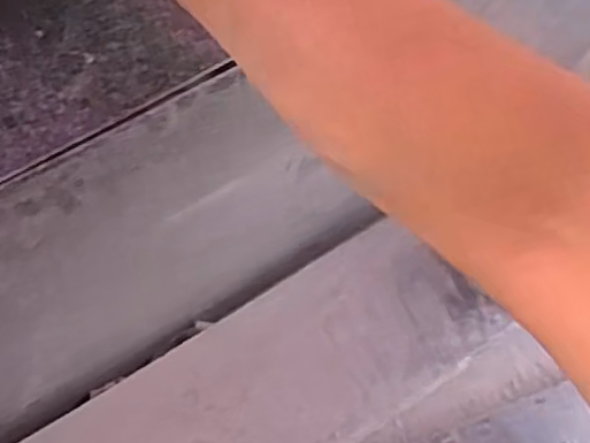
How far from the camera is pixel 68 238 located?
0.436m

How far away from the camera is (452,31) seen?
0.900ft

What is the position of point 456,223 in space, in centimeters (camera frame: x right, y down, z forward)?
(5.7, 0.0, 28.4)

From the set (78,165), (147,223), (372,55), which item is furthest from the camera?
(147,223)

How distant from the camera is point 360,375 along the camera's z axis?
689mm

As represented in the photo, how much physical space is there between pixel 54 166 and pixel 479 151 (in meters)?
0.211

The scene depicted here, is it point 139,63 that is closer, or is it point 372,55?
point 372,55

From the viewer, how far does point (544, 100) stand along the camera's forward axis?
0.261m

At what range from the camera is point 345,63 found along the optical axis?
291 mm

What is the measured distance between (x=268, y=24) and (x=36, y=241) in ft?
0.640

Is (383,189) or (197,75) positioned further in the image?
(197,75)

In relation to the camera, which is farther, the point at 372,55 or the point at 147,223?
the point at 147,223

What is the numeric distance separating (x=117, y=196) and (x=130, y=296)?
158 mm

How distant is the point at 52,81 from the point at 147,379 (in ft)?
1.131

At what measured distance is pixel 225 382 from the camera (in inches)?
26.09

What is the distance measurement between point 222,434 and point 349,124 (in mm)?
418

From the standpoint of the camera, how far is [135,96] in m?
0.387

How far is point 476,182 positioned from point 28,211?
9.19 inches

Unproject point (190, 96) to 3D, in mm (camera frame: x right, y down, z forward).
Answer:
(-57, -68, 401)

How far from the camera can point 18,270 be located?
43.0cm

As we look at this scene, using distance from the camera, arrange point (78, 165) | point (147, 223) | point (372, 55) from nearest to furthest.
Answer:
point (372, 55) < point (78, 165) < point (147, 223)

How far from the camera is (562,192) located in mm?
256

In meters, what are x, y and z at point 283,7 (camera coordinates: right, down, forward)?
(-0.005, -0.086, 0.300)
